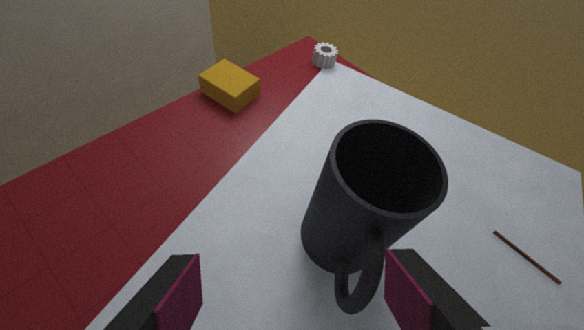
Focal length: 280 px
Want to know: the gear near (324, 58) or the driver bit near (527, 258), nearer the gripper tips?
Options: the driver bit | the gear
the driver bit
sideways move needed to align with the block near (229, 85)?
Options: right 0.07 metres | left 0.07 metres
left 0.07 metres
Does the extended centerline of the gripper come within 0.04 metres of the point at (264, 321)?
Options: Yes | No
No
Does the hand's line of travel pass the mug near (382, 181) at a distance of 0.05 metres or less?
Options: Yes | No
No
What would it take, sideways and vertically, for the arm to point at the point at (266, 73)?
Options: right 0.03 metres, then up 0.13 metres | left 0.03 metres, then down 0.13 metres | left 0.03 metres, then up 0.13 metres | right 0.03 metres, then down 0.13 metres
left 0.03 metres, then up 0.13 metres
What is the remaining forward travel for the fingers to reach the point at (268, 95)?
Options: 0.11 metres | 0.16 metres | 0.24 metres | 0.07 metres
0.24 metres
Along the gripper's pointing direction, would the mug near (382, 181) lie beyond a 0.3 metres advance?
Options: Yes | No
No
